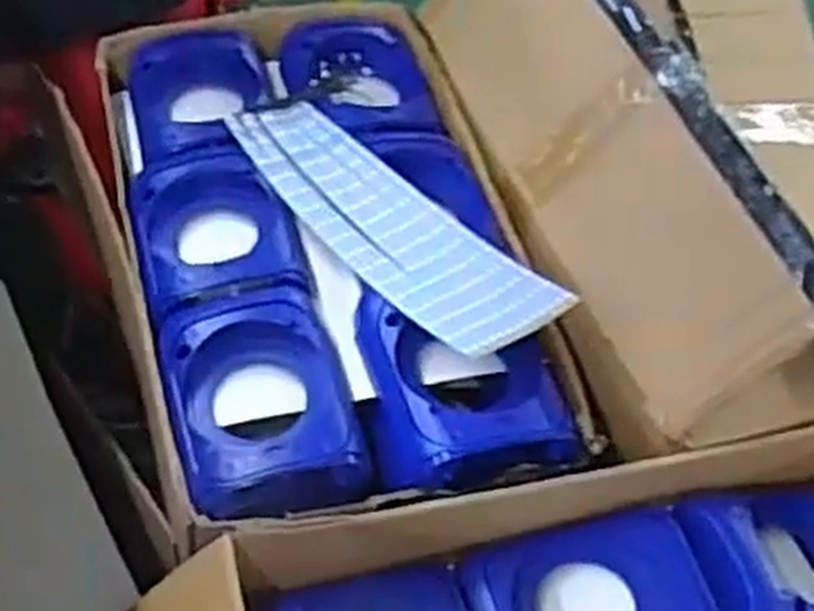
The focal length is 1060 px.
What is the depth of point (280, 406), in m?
1.009
